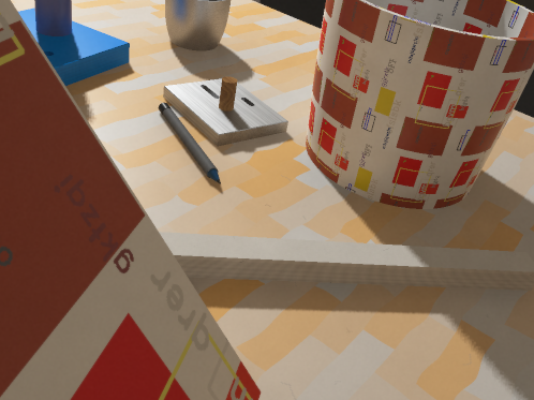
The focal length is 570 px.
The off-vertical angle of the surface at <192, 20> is 4 deg.
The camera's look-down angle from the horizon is 35 deg.
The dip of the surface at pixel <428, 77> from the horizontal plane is 87 deg.
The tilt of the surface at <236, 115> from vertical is 88 deg.
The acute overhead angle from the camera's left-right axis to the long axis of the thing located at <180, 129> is 62 deg.
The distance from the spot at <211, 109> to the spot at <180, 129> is 3 centimeters.
